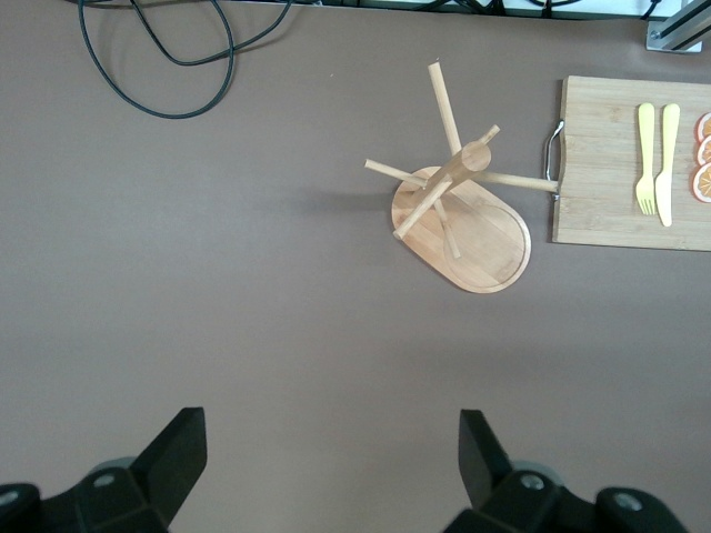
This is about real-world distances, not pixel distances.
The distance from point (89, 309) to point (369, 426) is 448 millimetres.
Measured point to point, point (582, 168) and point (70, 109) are 742 millimetres apart.
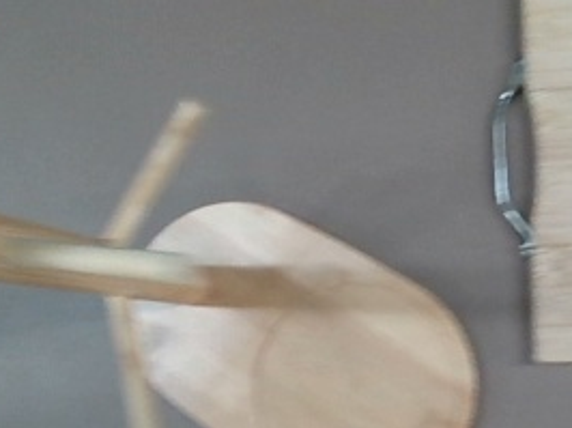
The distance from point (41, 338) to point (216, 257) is 125 millimetres.
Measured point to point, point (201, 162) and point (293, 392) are 152 millimetres apart.
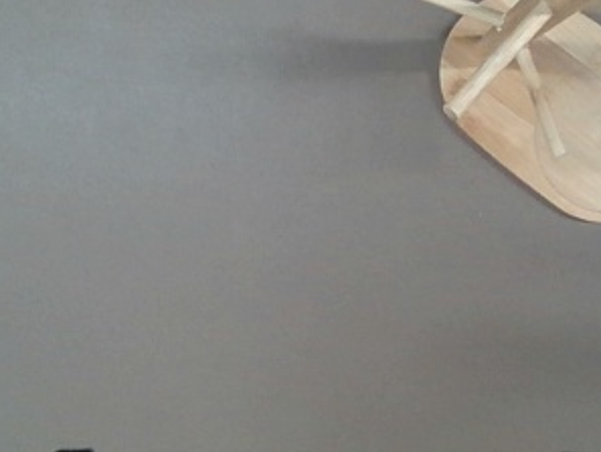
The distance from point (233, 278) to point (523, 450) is 278 millimetres.
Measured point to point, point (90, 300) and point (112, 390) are 75 millimetres apart.
